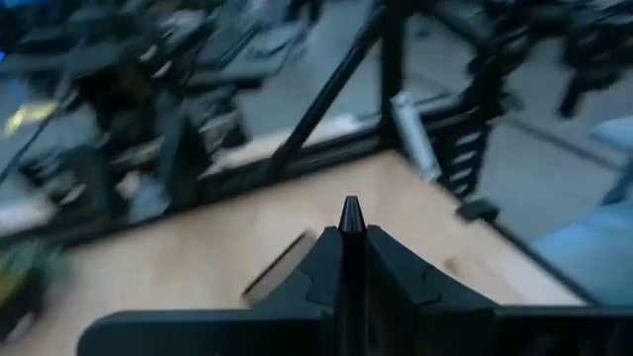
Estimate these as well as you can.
Of the two, the point at (511,136) and the point at (524,211), the farther is the point at (511,136).
Looking at the point at (234,144) and the point at (528,182), what sits nearer the lens is the point at (234,144).
In the depth comparison of the point at (259,144) and the point at (324,279), the closer one is the point at (324,279).
The point at (511,136) and the point at (234,144) sit about 233.3 cm from each other.
